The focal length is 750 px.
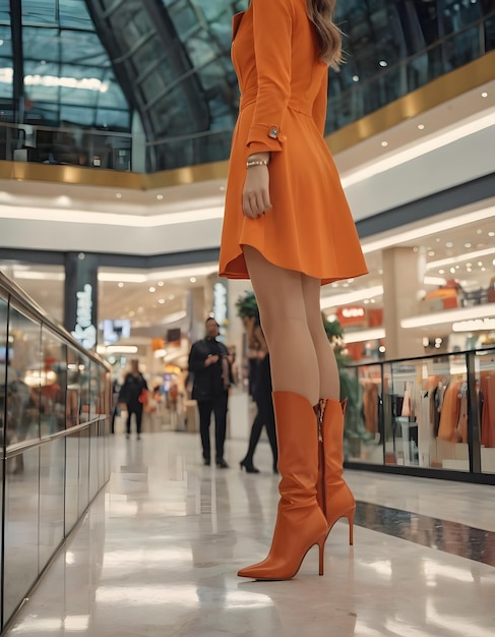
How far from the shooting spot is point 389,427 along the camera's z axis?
5914mm

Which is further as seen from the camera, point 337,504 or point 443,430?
point 443,430

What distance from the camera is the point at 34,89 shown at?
13.8 metres

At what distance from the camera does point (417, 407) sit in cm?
562

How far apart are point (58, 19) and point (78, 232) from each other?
13.0 feet

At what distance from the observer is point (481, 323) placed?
11180 mm

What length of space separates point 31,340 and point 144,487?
8.79ft

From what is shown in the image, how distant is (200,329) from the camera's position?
17344 millimetres

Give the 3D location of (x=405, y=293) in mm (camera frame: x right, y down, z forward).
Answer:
(2569, -406, 12273)

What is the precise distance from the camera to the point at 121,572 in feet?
6.35

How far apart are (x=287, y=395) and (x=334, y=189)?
2.03ft

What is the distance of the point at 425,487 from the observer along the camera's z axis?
14.9ft

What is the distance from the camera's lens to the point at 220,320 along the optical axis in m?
15.1

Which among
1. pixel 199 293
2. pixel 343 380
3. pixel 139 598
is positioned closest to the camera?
pixel 139 598

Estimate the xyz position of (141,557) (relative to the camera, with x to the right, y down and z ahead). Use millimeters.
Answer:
(-301, 678, 2143)

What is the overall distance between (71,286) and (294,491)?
12.4 metres

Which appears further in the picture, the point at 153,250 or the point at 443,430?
the point at 153,250

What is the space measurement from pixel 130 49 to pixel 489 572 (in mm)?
14027

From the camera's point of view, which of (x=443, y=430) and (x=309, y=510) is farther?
(x=443, y=430)

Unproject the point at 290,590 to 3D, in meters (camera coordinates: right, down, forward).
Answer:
(0.10, 0.61, 1.69)

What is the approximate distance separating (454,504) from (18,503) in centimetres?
258

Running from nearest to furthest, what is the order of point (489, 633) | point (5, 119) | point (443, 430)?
point (489, 633) < point (443, 430) < point (5, 119)

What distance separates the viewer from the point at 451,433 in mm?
5184
